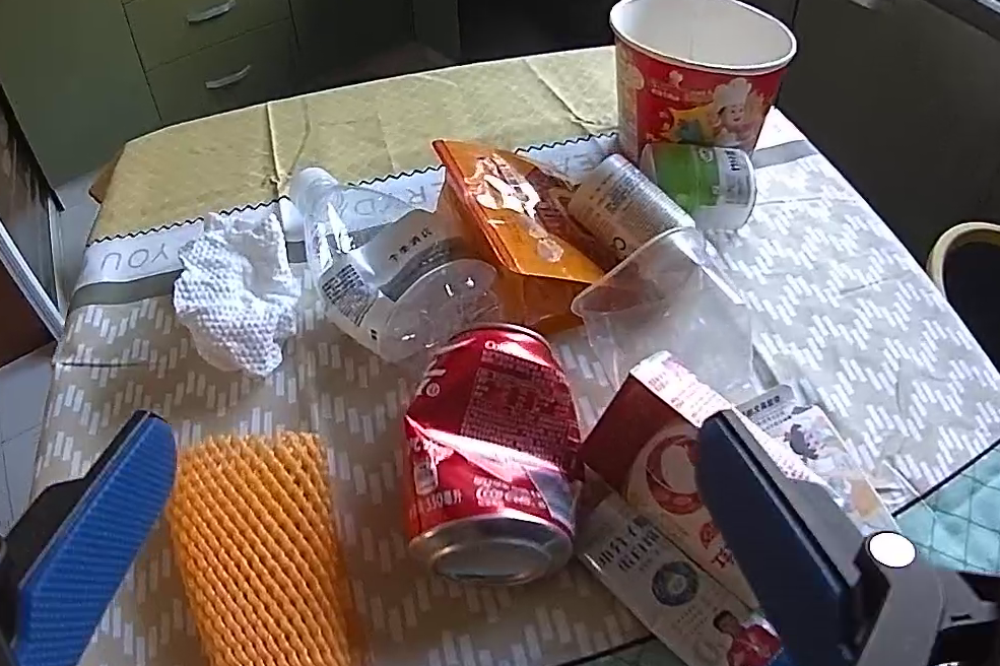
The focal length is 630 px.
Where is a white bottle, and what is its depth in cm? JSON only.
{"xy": [402, 281], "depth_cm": 32.4}
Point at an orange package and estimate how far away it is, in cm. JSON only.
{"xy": [510, 199], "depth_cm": 35.1}
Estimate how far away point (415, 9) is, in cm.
191.1
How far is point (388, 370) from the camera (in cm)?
33.4
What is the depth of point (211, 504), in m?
0.251
